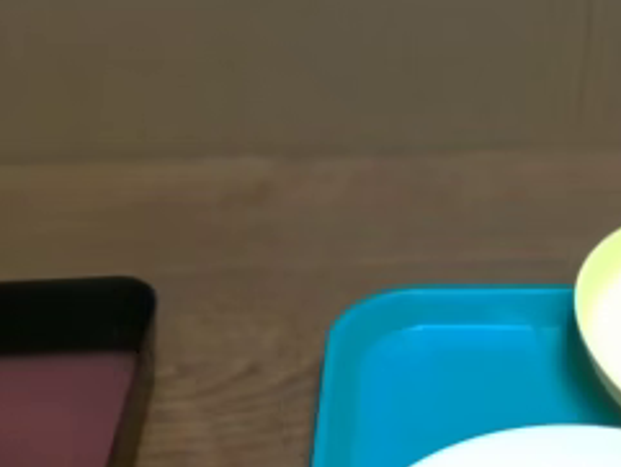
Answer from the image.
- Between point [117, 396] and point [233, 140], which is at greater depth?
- Point [233, 140]
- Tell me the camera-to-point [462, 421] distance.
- ~13.9 inches
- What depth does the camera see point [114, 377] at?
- ~15.3 inches
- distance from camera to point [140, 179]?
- ~23.6 inches
